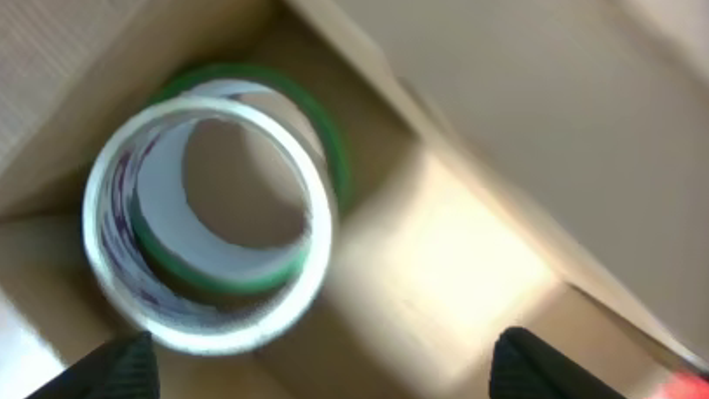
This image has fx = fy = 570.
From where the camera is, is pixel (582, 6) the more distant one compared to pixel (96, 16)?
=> no
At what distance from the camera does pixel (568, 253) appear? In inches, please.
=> 7.1 in
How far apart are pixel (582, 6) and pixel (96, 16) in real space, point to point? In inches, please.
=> 9.0 in
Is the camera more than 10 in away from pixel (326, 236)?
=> no
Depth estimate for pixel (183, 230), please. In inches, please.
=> 9.9 in
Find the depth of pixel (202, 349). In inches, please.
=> 7.9 in
